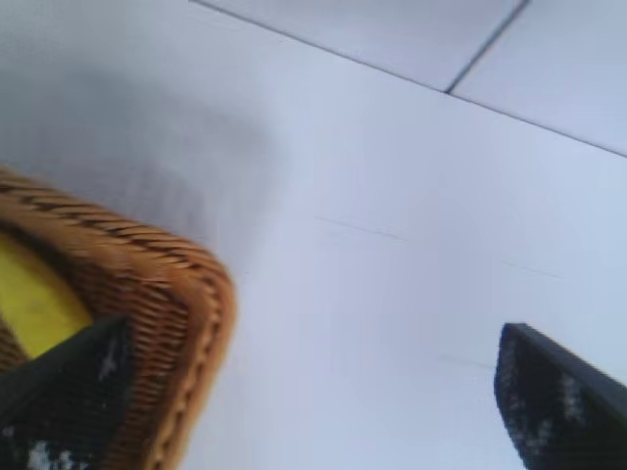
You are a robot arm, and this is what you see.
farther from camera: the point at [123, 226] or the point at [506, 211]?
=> the point at [506, 211]
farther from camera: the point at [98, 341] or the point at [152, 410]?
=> the point at [152, 410]
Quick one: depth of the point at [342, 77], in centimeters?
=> 35.9 cm
